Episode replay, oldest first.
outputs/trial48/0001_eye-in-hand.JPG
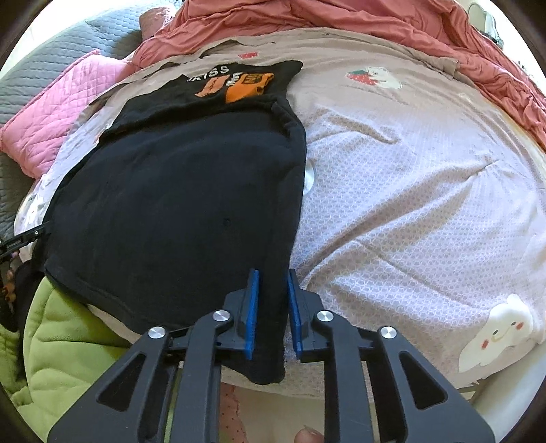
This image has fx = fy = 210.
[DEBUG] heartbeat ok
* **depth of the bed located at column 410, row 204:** 12.9 cm
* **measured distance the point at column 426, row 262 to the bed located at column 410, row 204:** 4.4 cm
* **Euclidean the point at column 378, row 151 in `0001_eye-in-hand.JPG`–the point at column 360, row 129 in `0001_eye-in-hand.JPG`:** 3.5 cm
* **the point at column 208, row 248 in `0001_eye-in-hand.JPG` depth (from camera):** 13.7 cm
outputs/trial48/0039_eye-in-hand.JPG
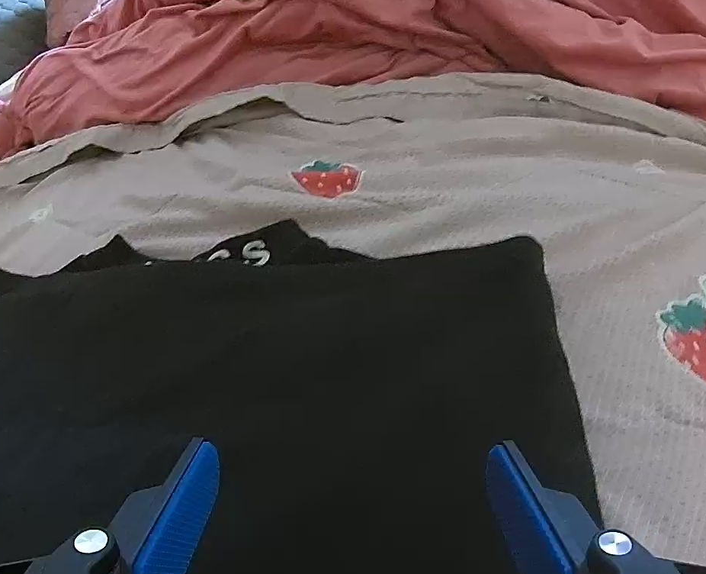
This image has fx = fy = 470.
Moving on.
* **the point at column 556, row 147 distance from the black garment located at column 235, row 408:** 32.6 cm
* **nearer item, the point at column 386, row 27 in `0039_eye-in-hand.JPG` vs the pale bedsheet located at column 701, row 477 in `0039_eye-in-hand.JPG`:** The pale bedsheet located at column 701, row 477 in `0039_eye-in-hand.JPG`
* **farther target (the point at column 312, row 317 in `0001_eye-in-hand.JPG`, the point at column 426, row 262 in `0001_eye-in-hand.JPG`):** The point at column 426, row 262 in `0001_eye-in-hand.JPG`
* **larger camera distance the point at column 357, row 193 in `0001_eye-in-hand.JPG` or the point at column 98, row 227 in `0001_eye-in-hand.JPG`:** The point at column 98, row 227 in `0001_eye-in-hand.JPG`
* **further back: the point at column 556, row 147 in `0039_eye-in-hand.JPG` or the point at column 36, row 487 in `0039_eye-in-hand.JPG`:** The point at column 556, row 147 in `0039_eye-in-hand.JPG`
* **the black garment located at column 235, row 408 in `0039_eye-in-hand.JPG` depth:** 19.2 cm
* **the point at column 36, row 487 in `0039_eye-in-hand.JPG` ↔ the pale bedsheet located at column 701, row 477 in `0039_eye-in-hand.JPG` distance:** 28.4 cm
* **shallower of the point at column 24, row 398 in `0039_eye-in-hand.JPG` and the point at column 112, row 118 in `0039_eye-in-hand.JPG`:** The point at column 24, row 398 in `0039_eye-in-hand.JPG`
